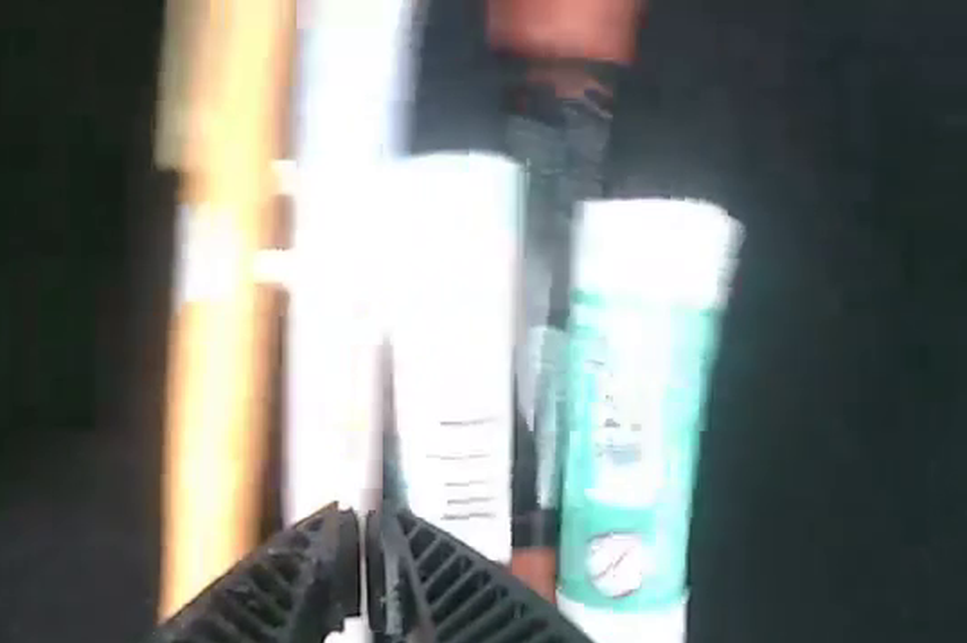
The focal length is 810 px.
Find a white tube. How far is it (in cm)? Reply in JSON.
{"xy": [450, 277], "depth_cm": 11.5}
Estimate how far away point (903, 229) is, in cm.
13.3
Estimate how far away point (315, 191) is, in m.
0.116
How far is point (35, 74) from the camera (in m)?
0.118
